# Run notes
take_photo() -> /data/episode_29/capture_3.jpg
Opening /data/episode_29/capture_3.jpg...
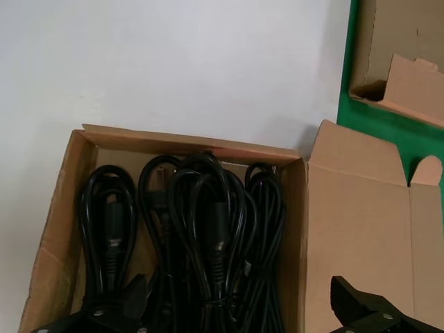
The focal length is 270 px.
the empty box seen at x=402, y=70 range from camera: 26.9 cm
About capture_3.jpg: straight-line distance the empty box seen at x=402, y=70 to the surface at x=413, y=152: 12.0 cm
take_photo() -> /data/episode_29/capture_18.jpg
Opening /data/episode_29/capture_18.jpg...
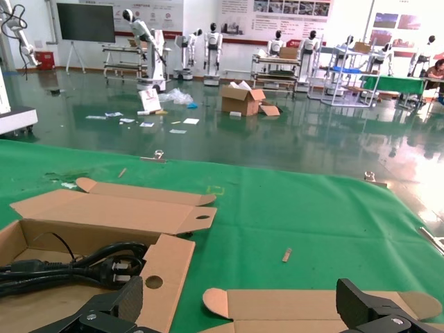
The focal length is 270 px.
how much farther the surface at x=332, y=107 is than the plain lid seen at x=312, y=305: 452.4 cm
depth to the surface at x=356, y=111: 478.7 cm
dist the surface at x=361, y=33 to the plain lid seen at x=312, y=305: 626.1 cm
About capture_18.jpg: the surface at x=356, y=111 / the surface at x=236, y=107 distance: 224.9 cm
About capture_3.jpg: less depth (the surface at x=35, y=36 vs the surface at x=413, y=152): the surface at x=35, y=36
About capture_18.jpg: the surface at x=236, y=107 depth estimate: 412.5 cm
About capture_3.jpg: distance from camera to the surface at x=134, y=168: 24.4 cm
